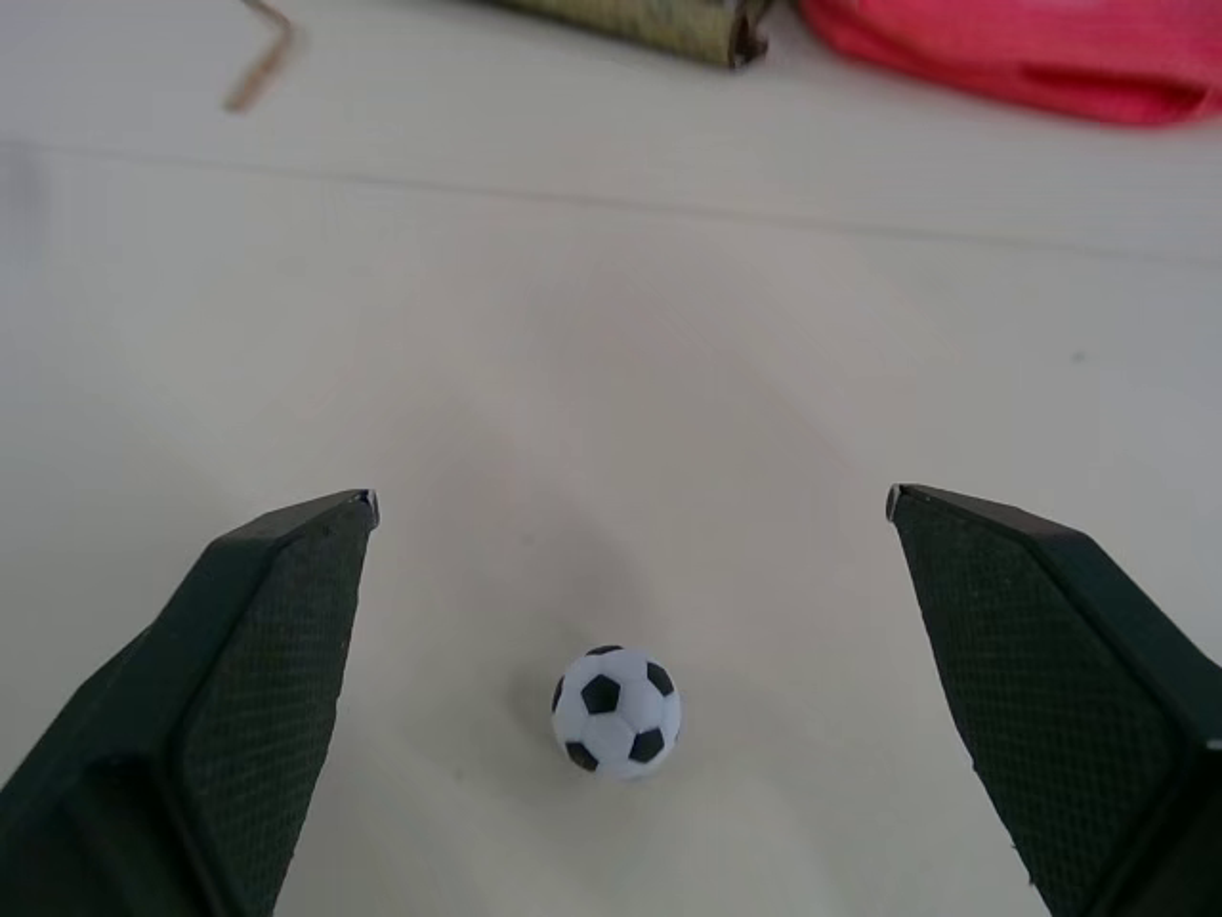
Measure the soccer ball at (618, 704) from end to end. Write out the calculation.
Real span ≈ 2.2 cm
Endpoints: (601, 775), (632, 651)
Span in the image = √((632 - 601)² + (775 - 651)²) = 128 px
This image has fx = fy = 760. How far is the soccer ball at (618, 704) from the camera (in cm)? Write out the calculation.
Depth = focal length × real span / span in the image = 760 × 2.2 / 128 = 13.1 cm
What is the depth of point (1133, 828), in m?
0.06
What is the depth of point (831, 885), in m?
0.12
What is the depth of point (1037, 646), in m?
0.07
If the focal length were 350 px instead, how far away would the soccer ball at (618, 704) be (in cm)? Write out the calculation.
Depth = focal length × real span / span in the image = 350 × 2.2 / 128 = 6.0 cm
